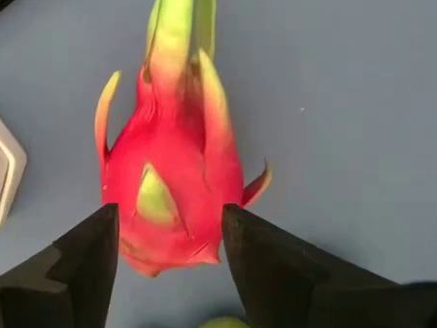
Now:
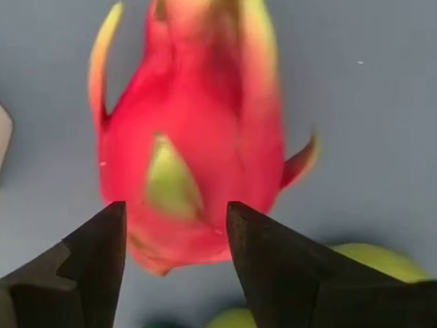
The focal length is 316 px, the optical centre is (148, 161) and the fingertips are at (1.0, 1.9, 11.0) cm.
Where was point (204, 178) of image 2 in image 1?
[181, 197]
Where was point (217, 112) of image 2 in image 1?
[188, 147]
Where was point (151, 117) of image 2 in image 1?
[141, 152]
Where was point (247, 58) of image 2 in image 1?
[207, 109]
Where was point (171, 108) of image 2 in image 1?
[155, 144]
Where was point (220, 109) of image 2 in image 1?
[191, 145]
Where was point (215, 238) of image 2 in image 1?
[191, 242]
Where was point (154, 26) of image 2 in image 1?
[143, 87]
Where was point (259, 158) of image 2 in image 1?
[219, 182]
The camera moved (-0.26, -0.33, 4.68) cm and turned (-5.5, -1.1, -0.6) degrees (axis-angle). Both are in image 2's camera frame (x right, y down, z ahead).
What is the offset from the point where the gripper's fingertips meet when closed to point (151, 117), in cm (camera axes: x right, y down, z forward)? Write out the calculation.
Match in image 1: (141, 152)
Lens distortion: small
With the camera's turn undone = (141, 152) rotated by (5.5, 1.1, 0.6) degrees = (147, 121)
Parallax in x = 147 - 151 = -4 px, too small to triangulate
Depth ≈ 11.8 cm
Right of the camera = (x - centre x) * depth / focal length = (151 - 148) * 11.8 / 316 = 0.1 cm
Down from the camera = (y - centre y) * depth / focal length = (117 - 161) * 11.8 / 316 = -1.6 cm
Offset = (right, down, depth) - fingertips = (0.1, -1.6, 11.8) - (1.0, 1.9, 11.0) = (-0.9, -3.5, 0.8) cm
Is that point where the fingertips would close? no
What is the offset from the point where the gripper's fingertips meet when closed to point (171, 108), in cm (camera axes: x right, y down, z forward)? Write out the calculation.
Match in image 1: (155, 144)
Lens distortion: small
With the camera's turn undone = (155, 144) rotated by (5.5, 1.1, 0.6) degrees = (162, 113)
Parallax in x = 162 - 171 = -9 px, too small to triangulate
Depth ≈ 11.5 cm
Right of the camera = (x - centre x) * depth / focal length = (171 - 148) * 11.5 / 316 = 0.8 cm
Down from the camera = (y - centre y) * depth / focal length = (108 - 161) * 11.5 / 316 = -1.9 cm
Offset = (right, down, depth) - fingertips = (0.8, -1.9, 11.5) - (1.0, 1.9, 11.0) = (-0.2, -3.8, 0.5) cm
Is that point where the fingertips would close? no
